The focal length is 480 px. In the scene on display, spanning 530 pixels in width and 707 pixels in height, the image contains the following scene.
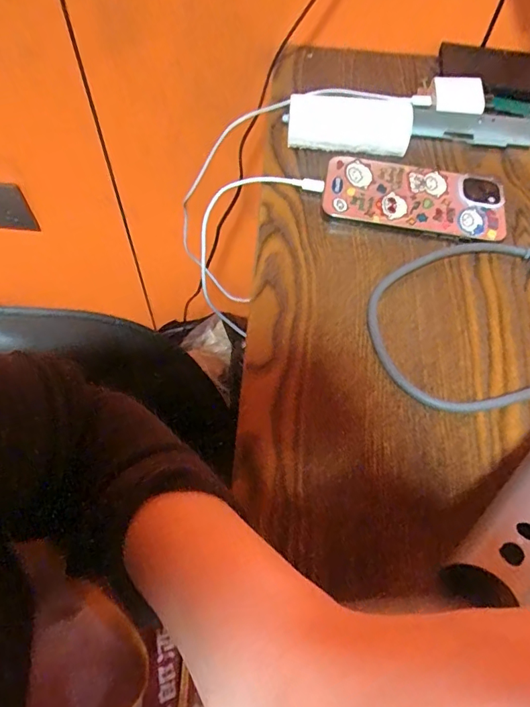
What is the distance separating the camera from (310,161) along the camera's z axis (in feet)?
1.354

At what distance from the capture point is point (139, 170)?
0.698 meters

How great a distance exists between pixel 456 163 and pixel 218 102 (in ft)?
1.140

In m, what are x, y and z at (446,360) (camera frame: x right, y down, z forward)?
(0.122, 0.005, 0.323)

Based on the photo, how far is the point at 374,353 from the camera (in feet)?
1.063

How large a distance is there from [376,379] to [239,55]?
0.464 metres

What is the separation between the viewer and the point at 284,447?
290 mm

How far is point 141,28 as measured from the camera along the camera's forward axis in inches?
15.90

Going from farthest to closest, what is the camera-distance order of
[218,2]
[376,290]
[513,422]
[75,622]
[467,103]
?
1. [218,2]
2. [467,103]
3. [376,290]
4. [513,422]
5. [75,622]

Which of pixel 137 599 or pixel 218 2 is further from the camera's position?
pixel 218 2

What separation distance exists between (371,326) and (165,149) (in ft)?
1.653

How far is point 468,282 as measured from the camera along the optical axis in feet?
1.168

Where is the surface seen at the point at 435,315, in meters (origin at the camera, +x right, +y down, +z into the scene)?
(0.121, -0.027, 0.340)

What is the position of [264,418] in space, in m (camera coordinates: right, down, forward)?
(0.000, 0.040, 0.298)

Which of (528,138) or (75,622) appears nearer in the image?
(75,622)

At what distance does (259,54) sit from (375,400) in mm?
489

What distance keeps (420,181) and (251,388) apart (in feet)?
0.736

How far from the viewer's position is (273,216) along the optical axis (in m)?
0.375

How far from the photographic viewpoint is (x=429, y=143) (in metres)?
0.422

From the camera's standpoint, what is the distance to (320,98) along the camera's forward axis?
0.388 meters

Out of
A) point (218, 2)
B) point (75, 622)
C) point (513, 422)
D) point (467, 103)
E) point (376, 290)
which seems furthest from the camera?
point (218, 2)

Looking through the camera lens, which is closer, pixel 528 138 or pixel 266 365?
pixel 266 365

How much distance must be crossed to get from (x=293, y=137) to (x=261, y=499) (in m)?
0.289
